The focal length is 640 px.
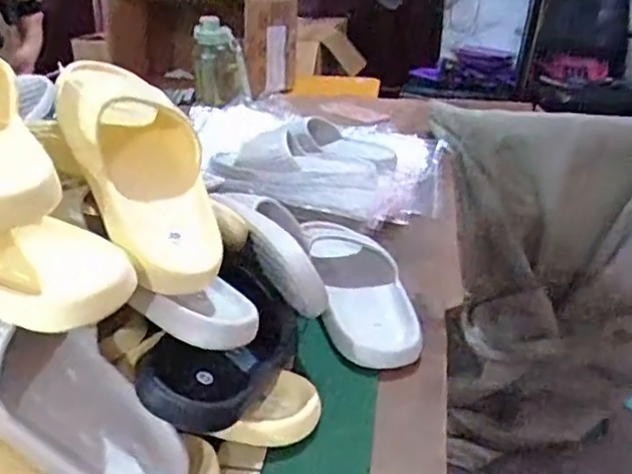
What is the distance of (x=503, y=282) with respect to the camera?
4.580 feet

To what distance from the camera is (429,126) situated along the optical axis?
51.64 inches

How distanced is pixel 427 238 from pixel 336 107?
654mm

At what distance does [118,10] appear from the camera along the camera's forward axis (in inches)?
61.98

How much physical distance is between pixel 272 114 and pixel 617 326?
801mm

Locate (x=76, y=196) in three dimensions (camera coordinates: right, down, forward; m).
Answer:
(-0.193, -0.033, 0.515)

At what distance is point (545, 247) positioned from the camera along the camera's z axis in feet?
4.54

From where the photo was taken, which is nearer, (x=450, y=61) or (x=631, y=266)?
(x=631, y=266)

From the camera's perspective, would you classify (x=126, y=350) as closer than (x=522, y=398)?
Yes

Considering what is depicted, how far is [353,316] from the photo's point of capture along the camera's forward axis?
661mm

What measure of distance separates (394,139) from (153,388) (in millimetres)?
772

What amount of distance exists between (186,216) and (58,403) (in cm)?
16.7

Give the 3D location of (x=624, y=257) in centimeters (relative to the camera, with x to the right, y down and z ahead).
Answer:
(67.9, 4.5, 140.7)

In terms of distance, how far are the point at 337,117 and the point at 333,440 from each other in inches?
40.15

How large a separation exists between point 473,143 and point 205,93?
58.7 centimetres

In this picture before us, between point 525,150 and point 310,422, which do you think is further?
point 525,150

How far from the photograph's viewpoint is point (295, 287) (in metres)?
0.57

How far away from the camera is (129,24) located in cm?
159.9

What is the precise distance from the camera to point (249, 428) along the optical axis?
0.53 meters

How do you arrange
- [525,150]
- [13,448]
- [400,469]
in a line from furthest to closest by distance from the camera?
[525,150] → [400,469] → [13,448]

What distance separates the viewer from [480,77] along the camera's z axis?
278.0cm

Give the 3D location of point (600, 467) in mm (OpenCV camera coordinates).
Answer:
(640, 519, 1438)

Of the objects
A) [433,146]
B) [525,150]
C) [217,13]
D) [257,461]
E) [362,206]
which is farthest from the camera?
[217,13]
